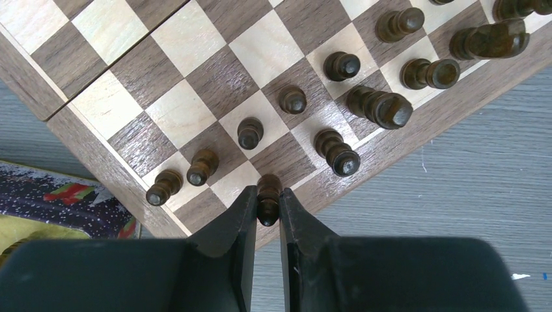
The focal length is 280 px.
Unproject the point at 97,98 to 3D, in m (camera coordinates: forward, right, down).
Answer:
(0.159, -0.100, -0.035)

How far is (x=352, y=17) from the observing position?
0.491 feet

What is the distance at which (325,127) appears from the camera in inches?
6.56

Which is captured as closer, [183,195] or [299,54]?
[299,54]

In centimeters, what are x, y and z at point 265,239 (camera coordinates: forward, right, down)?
(18.9, -0.5, 5.4)

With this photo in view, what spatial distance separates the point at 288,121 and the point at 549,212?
0.22m

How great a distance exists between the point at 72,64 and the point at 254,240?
13.9 centimetres

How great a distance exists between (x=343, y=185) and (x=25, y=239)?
23.3 centimetres

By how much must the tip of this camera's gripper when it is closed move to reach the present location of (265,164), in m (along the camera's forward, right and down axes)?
(0.023, -0.001, -0.015)

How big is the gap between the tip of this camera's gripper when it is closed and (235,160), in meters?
0.03

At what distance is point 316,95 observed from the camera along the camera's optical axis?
6.35 inches

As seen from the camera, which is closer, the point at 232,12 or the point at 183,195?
the point at 232,12

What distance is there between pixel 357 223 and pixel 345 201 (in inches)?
0.85

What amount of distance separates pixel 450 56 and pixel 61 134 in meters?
0.23

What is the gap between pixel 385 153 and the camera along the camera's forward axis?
17.2 cm

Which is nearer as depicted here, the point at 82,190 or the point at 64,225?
the point at 64,225

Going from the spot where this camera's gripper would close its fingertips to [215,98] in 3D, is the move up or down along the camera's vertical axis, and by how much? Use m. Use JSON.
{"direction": "up", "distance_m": 0.053}

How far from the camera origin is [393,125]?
11.5 cm

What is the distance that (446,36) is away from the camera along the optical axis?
0.15 meters

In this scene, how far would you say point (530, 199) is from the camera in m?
0.21

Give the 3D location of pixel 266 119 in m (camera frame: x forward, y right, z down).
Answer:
(0.165, -0.003, -0.023)

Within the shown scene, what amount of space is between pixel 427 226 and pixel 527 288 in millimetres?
111

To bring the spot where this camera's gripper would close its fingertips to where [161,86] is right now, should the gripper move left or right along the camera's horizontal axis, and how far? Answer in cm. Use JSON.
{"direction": "left", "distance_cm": 5.9}

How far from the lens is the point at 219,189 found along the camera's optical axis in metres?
0.18

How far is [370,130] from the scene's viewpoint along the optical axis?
168mm
